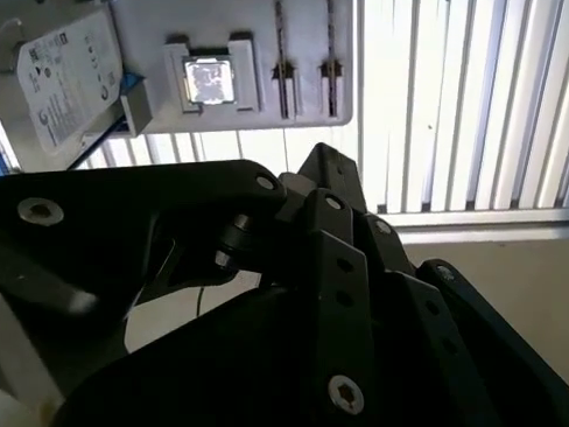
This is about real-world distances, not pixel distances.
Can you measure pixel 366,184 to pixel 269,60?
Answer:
About 13.8 cm.
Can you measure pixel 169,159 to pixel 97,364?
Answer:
About 34.1 cm.
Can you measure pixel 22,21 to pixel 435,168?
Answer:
About 31.1 cm.
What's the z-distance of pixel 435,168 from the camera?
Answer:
It's 39.0 cm away.
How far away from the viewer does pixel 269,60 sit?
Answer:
Around 33.7 cm.
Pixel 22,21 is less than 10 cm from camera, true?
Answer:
No.
